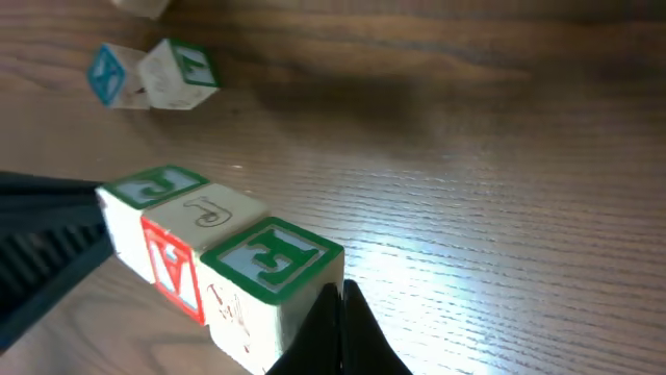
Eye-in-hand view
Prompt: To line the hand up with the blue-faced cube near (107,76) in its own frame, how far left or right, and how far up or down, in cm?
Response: 14.3 centimeters left, 4.6 centimeters up

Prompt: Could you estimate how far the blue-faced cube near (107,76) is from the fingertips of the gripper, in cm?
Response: about 21.3 centimeters

